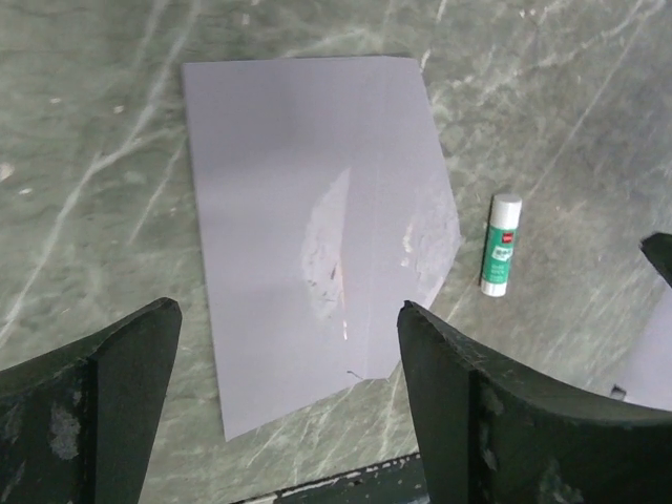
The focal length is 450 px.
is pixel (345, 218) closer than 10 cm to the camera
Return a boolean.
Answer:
False
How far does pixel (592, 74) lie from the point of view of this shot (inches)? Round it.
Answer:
14 in
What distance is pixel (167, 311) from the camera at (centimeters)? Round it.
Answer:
13 cm
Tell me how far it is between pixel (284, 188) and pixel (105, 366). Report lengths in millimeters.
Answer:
157 mm
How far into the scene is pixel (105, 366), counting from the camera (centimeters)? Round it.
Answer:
9 cm
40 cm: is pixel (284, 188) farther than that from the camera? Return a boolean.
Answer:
False
